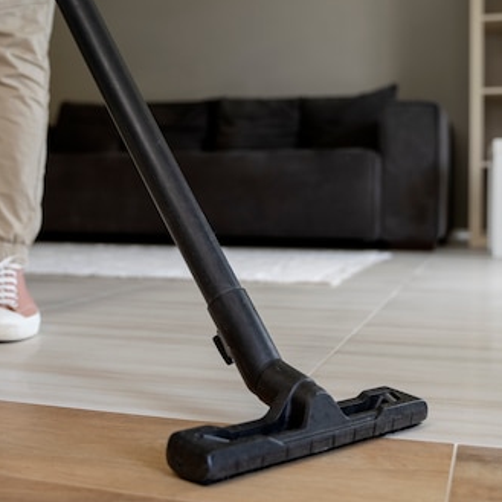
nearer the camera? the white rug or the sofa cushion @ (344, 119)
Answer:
It's the white rug.
